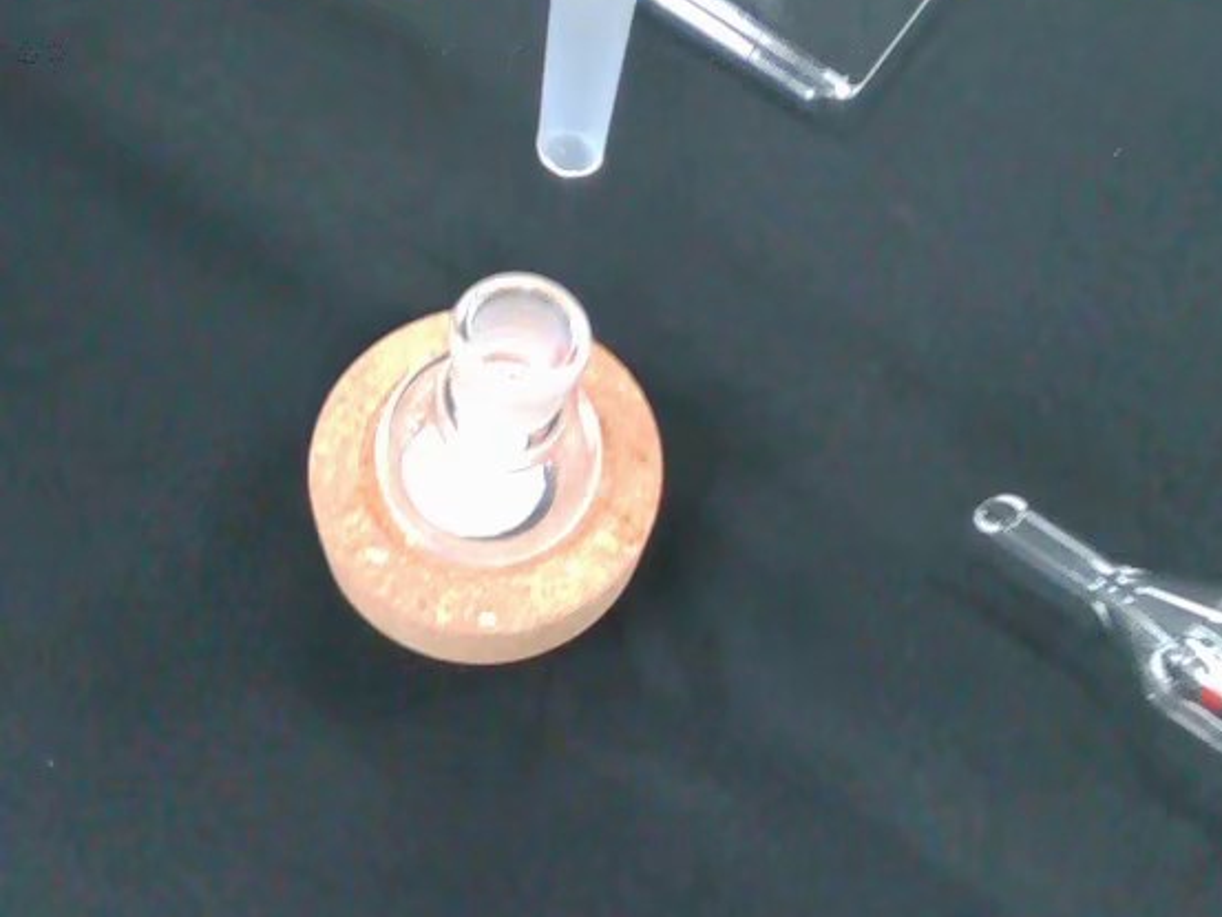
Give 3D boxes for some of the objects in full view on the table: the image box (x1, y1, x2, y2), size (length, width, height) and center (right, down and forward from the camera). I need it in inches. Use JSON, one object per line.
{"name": "small pear-shaped glass flask", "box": [309, 272, 663, 663], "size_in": [3.0, 2.9, 3.7], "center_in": [-1.0, -0.1, 11.5]}

